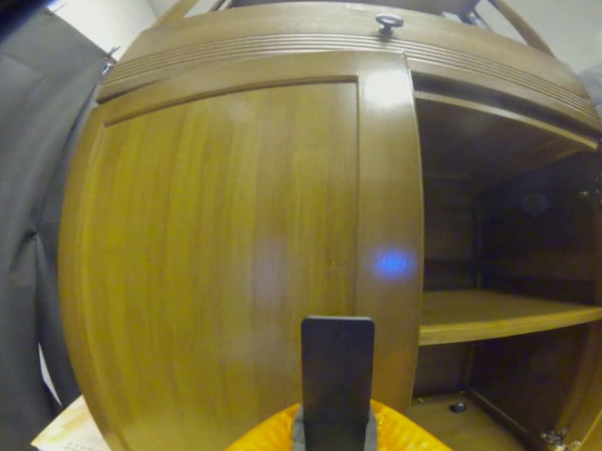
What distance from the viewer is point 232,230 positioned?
17.5cm

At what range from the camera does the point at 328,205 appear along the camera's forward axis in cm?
17.1

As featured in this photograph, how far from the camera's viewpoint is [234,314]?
0.167 meters

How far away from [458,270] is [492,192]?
0.634ft

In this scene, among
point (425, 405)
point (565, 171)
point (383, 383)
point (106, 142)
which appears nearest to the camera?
point (383, 383)

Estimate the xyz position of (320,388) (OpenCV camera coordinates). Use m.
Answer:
(0.007, 0.081, 0.108)

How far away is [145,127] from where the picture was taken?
19.8 centimetres

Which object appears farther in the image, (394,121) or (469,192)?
(469,192)

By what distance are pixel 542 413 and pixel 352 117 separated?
51.5 cm

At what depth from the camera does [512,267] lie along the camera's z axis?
0.396 m

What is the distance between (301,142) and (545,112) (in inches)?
10.76

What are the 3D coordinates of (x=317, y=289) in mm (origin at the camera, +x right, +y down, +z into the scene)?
(9, 42, 164)

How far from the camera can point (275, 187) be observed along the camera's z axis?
17.6 cm

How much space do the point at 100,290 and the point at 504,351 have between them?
0.599 meters

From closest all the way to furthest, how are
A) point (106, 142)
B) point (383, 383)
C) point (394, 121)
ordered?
point (383, 383)
point (394, 121)
point (106, 142)

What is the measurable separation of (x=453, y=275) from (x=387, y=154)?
18.25 inches

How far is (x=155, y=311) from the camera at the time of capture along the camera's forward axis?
174 millimetres

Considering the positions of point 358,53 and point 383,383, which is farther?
point 358,53

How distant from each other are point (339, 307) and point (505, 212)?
0.445m

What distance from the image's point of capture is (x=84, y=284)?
0.620ft

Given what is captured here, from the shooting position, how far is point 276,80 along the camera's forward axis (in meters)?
0.184

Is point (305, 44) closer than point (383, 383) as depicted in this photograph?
No

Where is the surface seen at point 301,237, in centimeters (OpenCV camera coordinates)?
(0.0, 0.8, 17.0)
